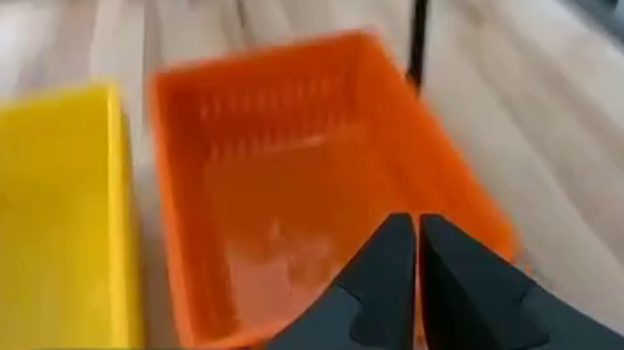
Prompt: Depth to the spot at pixel (250, 280), please. Answer in m.
Response: Approximately 0.243 metres

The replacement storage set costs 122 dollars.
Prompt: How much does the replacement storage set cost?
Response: The replacement storage set costs 122 dollars.

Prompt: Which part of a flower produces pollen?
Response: The anther, part of the stamen

Prompt: In this picture, how far from the camera is the orange-red basket seen at (293, 197) in m?
Response: Approximately 0.275 metres

Prompt: What is the direct line distance between the spot at pixel (91, 287) and the orange-red basket seen at (293, 197) in m?
Response: Approximately 0.097 metres

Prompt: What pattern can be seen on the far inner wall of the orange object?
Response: It has a row of narrow vertical slots or ribs.

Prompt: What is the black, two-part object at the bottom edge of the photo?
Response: The gripper's fingers

Prompt: If you stretched a string from the spot at pixel (250, 280) straight to the spot at pixel (241, 147), how long would it be in m?
Response: Approximately 0.079 metres

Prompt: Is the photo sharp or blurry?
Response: Blurry

